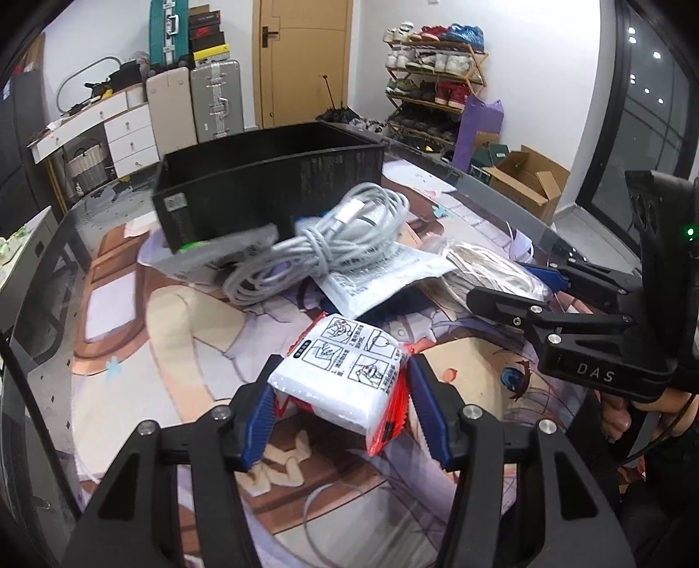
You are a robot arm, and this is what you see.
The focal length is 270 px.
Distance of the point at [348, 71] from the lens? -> approx. 198.4 cm
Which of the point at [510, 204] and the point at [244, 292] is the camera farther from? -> the point at [510, 204]
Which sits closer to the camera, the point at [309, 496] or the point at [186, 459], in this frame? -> the point at [186, 459]
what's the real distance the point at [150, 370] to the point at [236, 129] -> approx. 194.6 cm
